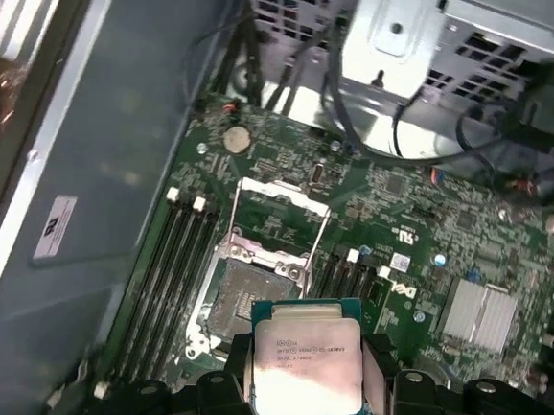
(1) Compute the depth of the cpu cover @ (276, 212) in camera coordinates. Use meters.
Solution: Looks like 0.286 meters.
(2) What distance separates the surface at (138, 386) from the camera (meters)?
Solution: That's 0.107 meters.
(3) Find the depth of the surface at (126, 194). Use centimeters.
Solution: I'd estimate 24.1 centimeters.
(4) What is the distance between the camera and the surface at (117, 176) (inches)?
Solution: I'd estimate 8.7 inches.
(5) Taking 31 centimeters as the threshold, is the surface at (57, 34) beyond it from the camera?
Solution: No.
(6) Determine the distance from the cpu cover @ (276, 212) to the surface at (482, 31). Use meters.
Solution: Roughly 0.174 meters in a straight line.
